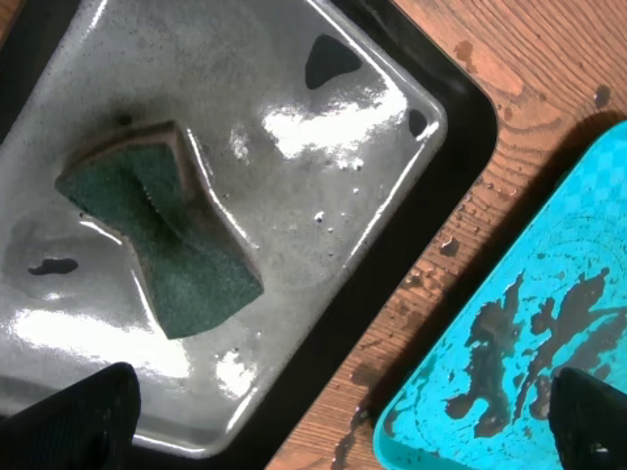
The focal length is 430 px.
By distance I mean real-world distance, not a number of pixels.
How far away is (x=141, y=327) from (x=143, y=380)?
0.111ft

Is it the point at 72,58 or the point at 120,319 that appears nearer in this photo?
the point at 72,58

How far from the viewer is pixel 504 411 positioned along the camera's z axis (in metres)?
0.336

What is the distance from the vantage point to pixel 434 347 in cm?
27.2

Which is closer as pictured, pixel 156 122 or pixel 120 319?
pixel 156 122

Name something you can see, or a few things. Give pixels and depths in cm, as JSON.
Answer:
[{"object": "green sponge", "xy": [161, 242], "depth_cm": 18.4}, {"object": "wet black tray", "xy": [450, 170], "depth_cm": 21.9}]

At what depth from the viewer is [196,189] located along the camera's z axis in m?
0.203

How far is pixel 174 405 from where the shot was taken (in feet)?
0.816

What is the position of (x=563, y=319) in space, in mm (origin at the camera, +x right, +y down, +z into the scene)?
(195, 66, 315)

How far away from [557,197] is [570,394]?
22.3cm

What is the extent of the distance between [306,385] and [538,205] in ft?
0.626

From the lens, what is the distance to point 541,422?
354 mm

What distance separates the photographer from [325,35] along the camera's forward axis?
19.9 cm

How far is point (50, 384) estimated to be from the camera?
0.225m

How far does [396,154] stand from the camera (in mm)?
229

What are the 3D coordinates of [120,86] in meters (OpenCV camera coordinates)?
(-0.082, -0.063, 0.186)

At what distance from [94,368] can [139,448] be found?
0.192 feet

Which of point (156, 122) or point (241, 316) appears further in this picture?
point (241, 316)
